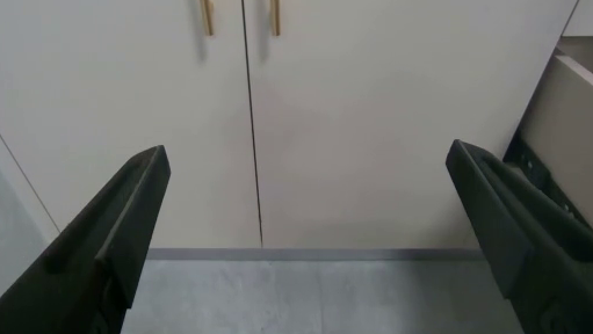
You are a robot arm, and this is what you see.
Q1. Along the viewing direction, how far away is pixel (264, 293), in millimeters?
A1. 842mm.

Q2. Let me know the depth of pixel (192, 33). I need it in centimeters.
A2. 47.9cm.

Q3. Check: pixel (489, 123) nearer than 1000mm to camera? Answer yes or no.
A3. Yes.

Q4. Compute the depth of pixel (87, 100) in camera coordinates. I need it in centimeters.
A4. 53.9cm.

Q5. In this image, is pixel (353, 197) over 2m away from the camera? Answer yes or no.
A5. No.

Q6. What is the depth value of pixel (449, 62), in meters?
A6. 0.519m.

